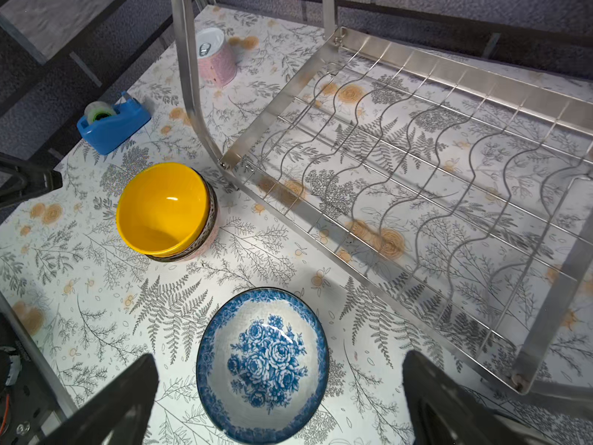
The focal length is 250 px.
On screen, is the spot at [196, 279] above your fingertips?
Yes
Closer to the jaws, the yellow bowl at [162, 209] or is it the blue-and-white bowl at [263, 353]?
The blue-and-white bowl
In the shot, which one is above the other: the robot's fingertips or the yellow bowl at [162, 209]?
The yellow bowl at [162, 209]
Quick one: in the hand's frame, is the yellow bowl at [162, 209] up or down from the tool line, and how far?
4.8 cm down
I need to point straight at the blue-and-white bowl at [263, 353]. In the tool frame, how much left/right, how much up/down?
1.7 cm to the left, 14.6 cm down
